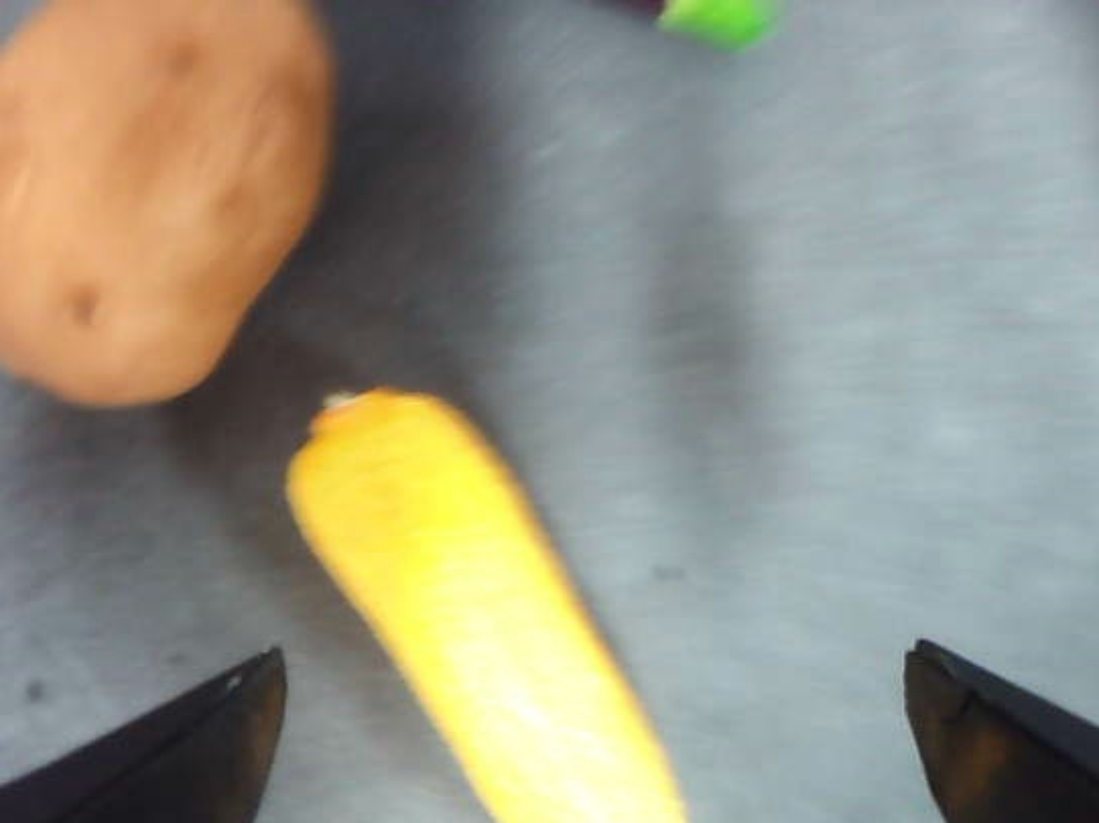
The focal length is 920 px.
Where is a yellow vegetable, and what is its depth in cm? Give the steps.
Position in the image: (417, 519)
Endpoints: (430, 714), (584, 611)
Apparent size = √((584 - 430)² + (714 - 611)²) = 185 px
Actual size ≈ 4.1 cm
Distance from the camera = focal length · actual size / apparent size = 920 · 4.1 / 185 = 20.4 cm
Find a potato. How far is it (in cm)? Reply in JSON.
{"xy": [139, 153], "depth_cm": 17.1}
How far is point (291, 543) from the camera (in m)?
0.221
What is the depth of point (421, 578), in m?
0.191
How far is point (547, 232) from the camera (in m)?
0.247
